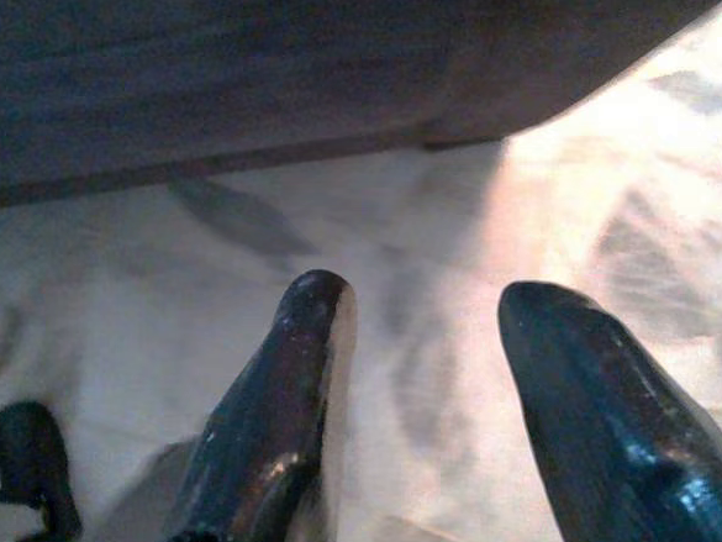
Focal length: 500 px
closest between the surface at column 131, row 408 and the surface at column 462, row 10: the surface at column 462, row 10
d(the surface at column 378, row 484, the surface at column 289, row 91): 49.5 cm
distance from camera to the surface at column 289, row 91: 29.8 cm
farthest of the surface at column 58, row 100 and the surface at column 460, row 385: the surface at column 460, row 385
